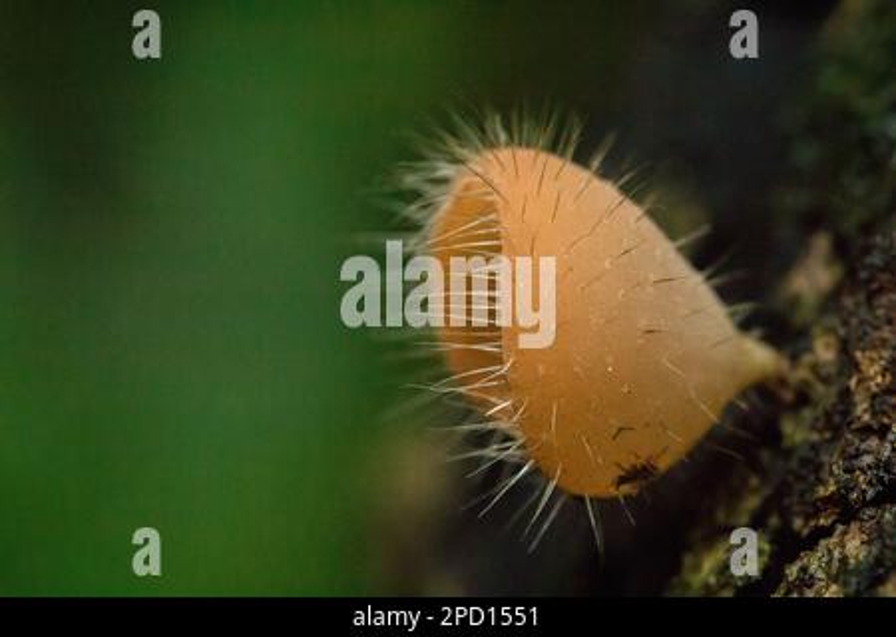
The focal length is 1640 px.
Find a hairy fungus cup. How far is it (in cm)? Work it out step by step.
Location: (606, 323)
Edge pixels: (470, 152), (677, 458)
Apparent size = √((677 - 470)² + (458 - 152)²) = 369 px
Physical size ≈ 1.8 cm
Depth = focal length · physical size / apparent size = 1640 · 1.8 / 369 = 8.0 cm
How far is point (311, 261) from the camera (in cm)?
10.5
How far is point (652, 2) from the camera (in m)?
0.101
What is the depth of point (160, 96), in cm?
10.6
